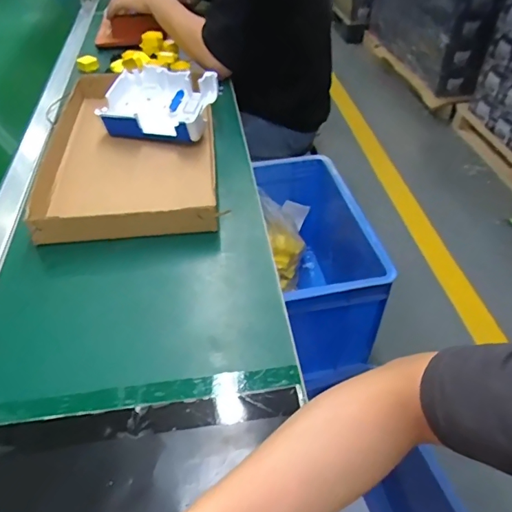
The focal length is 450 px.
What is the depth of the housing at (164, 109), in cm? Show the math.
Edges: (107, 91), (215, 101)
True size ≈ 19.4 cm
Size in pixels = √((215 − 107)² + (101 − 91)²) = 108 px
Depth = focal length × true size ÷ size in pixels = 450 × 19.4 ÷ 108 = 80.8 cm
